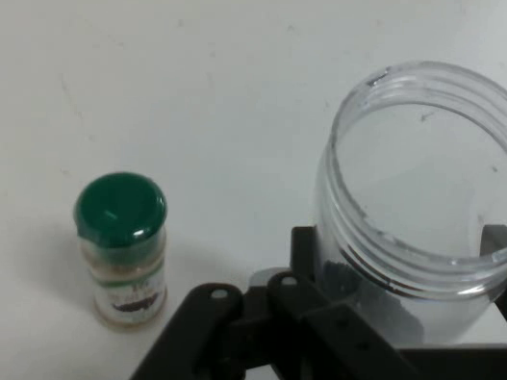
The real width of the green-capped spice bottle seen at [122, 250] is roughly 1.4 inches.
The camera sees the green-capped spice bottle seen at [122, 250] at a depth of 9.6 inches.
